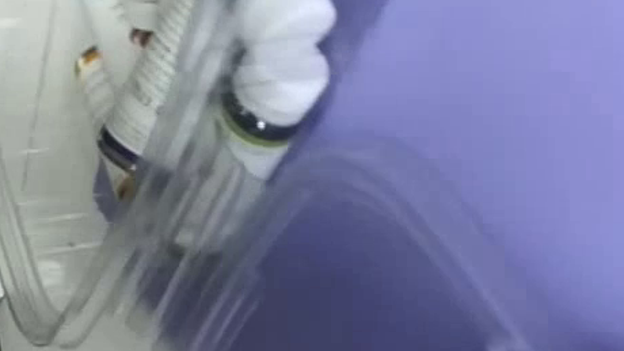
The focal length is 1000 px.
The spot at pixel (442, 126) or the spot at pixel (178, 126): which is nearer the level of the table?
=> the spot at pixel (442, 126)
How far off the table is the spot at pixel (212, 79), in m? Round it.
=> 0.03 m
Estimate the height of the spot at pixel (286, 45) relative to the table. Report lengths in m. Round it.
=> 0.03 m
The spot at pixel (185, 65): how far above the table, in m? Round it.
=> 0.03 m
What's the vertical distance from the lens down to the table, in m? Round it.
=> 0.16 m
